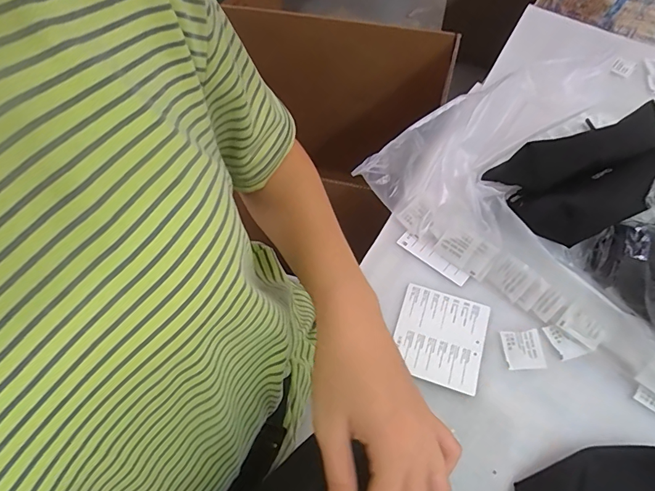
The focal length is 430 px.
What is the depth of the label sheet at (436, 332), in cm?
44.7
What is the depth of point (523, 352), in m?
0.429
